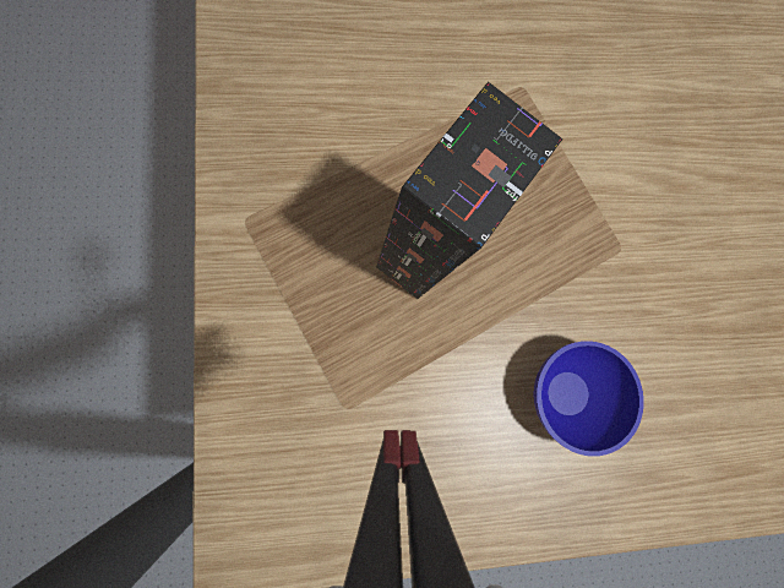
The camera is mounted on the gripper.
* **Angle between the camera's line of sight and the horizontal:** 80 degrees
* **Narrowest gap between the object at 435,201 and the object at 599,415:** 5.8 in
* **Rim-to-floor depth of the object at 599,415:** 1.8 in
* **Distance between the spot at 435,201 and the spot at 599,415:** 14.3 in
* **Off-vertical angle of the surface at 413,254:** 0 degrees
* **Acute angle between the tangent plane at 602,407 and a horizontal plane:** 45 degrees
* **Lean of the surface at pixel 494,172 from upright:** 90 degrees
